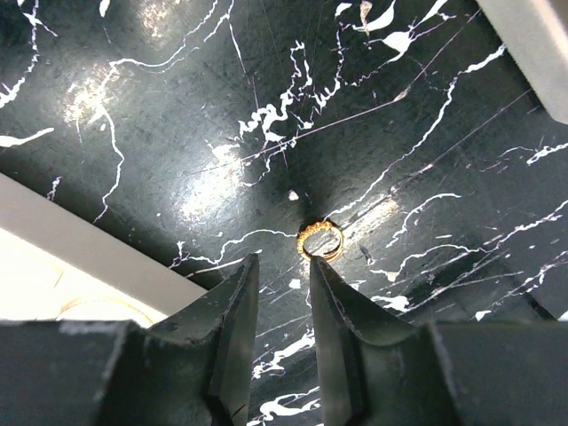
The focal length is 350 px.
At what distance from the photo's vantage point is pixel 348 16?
126mm

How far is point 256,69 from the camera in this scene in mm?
134

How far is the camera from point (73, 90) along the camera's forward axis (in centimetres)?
13.8

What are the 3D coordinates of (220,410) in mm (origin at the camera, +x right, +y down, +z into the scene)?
(-13, 39, 69)

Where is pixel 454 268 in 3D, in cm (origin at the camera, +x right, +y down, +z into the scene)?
(8.4, 2.6, 17.4)

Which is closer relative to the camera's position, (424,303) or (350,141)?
(350,141)

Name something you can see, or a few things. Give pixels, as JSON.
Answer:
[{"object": "small gold ring", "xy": [320, 240]}]

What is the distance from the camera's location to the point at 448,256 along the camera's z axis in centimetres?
17.1

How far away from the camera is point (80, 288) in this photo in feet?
0.56

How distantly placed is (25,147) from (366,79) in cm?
14.7

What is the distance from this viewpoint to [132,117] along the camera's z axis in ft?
0.47

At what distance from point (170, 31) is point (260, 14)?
0.03 m

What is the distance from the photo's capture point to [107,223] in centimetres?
16.5

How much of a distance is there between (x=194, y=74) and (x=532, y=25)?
0.378 ft

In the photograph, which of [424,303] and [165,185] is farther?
[424,303]

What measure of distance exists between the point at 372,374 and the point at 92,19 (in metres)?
0.15

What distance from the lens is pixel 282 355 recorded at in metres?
0.20
